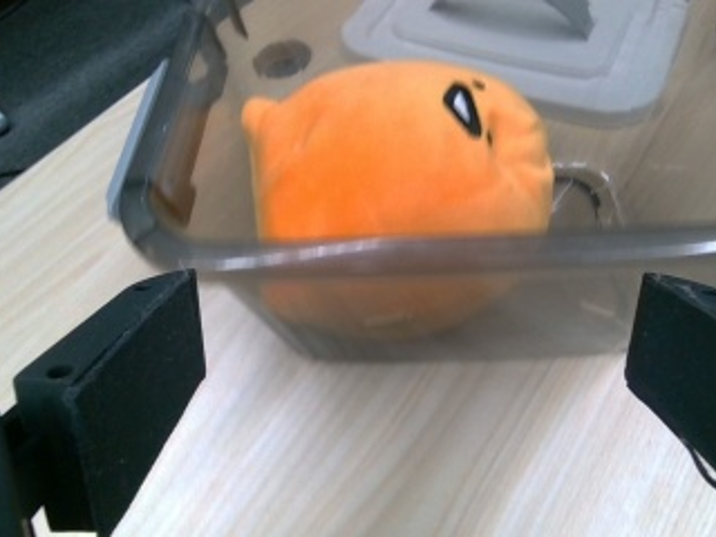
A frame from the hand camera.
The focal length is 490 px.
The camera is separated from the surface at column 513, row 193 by 18.9 cm.
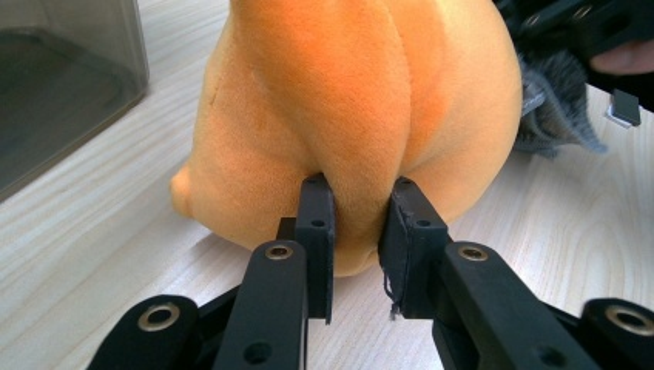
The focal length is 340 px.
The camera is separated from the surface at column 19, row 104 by 18.6 cm.
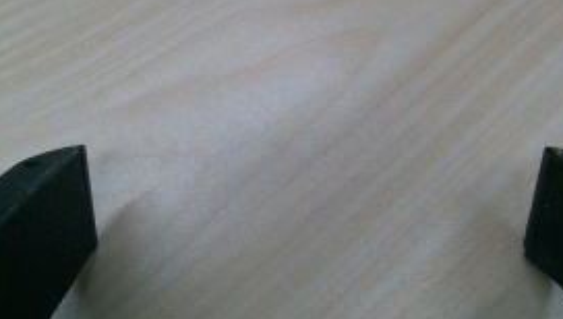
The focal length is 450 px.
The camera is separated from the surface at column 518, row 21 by 12.5 cm.
